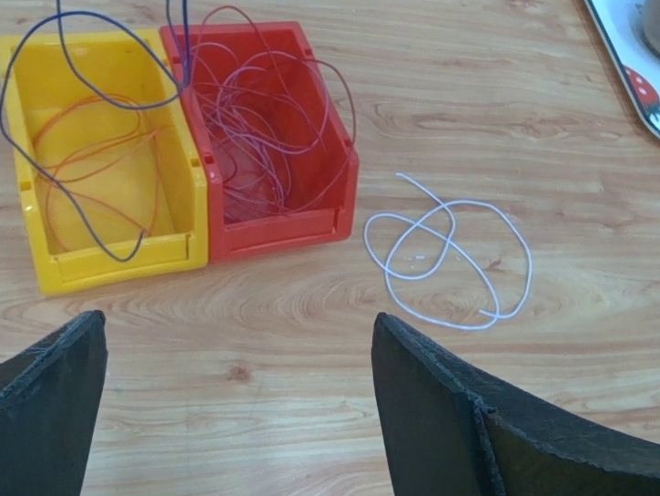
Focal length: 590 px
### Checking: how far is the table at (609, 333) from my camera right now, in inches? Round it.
23 in, roughly.

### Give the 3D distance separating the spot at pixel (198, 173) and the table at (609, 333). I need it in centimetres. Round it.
41 cm

